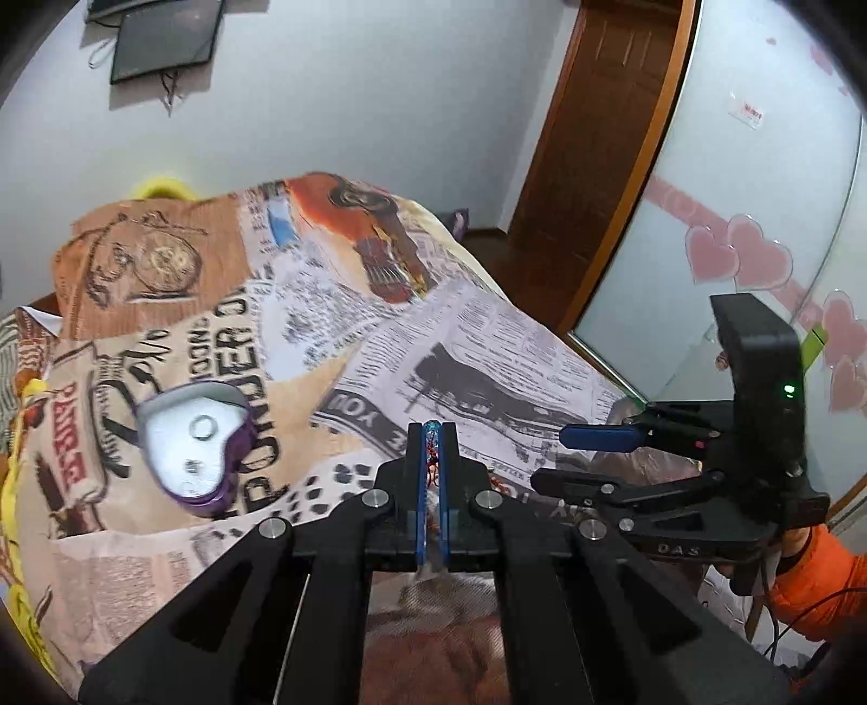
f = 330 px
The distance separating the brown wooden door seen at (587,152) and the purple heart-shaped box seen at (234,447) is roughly 210.1 centimeters.
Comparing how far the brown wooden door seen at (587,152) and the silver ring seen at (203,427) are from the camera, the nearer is the silver ring.
